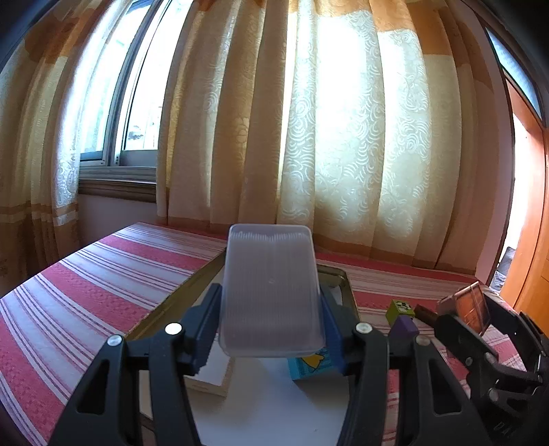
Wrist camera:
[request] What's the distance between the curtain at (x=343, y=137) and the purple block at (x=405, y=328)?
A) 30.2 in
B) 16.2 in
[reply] B
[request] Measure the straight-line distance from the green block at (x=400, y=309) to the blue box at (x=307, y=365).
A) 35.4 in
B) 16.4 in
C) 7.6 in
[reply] C
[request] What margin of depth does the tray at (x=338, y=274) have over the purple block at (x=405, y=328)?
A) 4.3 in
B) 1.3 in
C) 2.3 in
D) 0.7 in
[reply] A
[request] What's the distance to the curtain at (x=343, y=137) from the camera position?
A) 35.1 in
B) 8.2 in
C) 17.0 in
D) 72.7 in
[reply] C
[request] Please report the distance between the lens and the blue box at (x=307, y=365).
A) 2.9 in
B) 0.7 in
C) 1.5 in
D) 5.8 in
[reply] D
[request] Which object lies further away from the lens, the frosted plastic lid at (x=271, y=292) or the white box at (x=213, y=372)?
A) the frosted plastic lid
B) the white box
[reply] B
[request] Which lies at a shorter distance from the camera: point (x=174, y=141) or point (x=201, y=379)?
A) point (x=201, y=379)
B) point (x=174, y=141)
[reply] A
